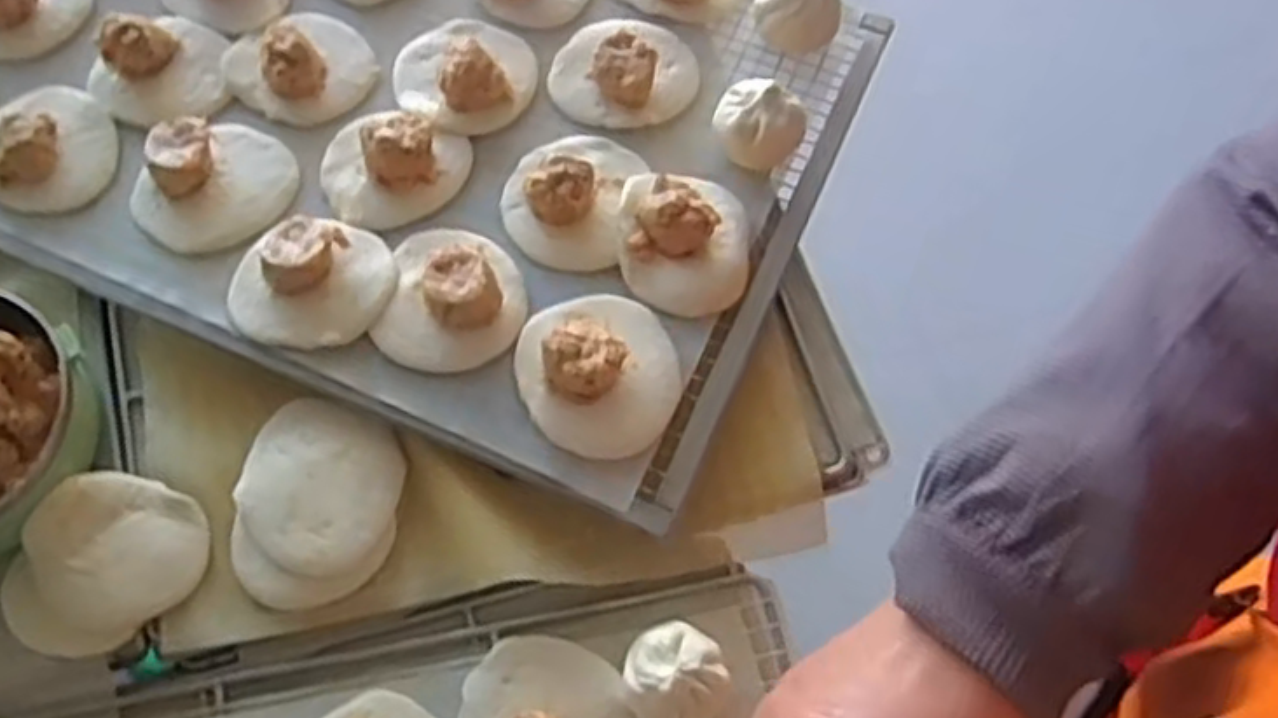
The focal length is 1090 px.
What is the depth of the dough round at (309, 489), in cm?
59.7
